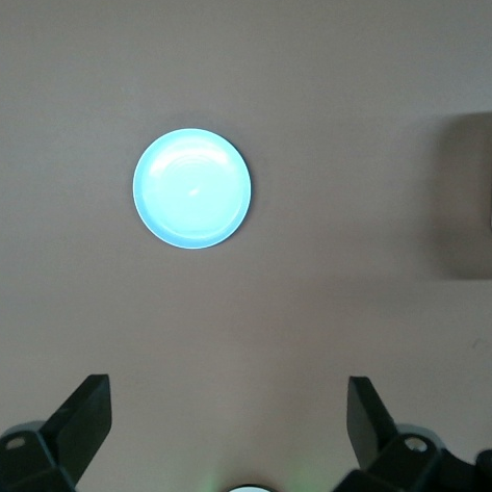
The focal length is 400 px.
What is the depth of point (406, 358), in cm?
66.8
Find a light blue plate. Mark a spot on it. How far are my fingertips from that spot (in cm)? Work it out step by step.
Where the fingertips would meet: pixel (228, 399), depth ≈ 16.4 cm
Light blue plate: pixel (191, 180), depth ≈ 63.4 cm
Forward = object depth - fingertip depth = 63.4 - 16.4 = 47.0 cm
Right of the fingertips ≈ -8.7 cm
Down from the fingertips ≈ -16.6 cm
Straight-line distance = √(forward² + right² + down²) = √(47.0² + (-8.7)² + (-16.6)²) = 50.6 cm
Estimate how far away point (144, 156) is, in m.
0.619
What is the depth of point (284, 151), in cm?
62.4
